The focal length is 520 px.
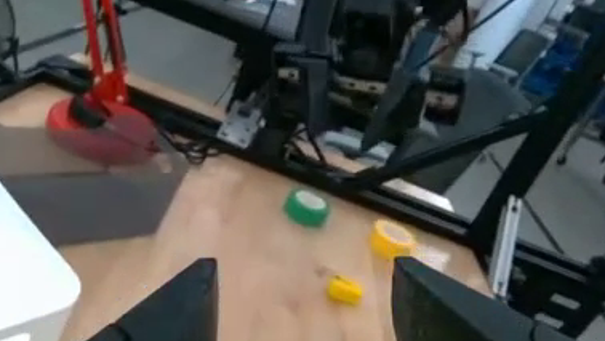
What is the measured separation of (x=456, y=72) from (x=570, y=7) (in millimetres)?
5218

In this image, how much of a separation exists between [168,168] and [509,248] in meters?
0.512

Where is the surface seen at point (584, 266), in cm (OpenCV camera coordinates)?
(47.1, 16.2, 90.8)

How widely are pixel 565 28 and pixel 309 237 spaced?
5035mm

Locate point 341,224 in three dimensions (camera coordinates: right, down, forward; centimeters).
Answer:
(5.3, 7.7, 73.7)

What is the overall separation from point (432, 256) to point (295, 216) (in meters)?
0.218

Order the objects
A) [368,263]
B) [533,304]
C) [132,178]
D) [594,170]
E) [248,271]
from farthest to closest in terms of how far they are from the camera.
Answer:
[594,170] > [533,304] > [368,263] > [248,271] > [132,178]

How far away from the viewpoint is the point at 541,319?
86.7 centimetres

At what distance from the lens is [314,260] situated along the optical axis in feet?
2.061

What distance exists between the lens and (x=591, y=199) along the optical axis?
4.568 m

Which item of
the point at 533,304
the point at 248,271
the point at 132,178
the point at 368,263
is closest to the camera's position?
the point at 132,178

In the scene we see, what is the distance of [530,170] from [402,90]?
0.413m

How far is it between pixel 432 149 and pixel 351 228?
0.573 ft

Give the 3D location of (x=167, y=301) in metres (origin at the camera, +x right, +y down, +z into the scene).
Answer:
(-0.022, 0.021, 0.081)

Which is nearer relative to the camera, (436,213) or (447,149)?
(447,149)

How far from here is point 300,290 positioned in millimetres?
564

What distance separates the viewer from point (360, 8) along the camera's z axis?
47.7 centimetres

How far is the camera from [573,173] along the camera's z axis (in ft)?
16.627

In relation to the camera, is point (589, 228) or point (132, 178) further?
point (589, 228)

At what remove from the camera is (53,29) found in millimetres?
3442

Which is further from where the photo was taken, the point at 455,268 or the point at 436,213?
the point at 436,213

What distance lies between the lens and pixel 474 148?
2.549ft

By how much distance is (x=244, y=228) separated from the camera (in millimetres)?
627
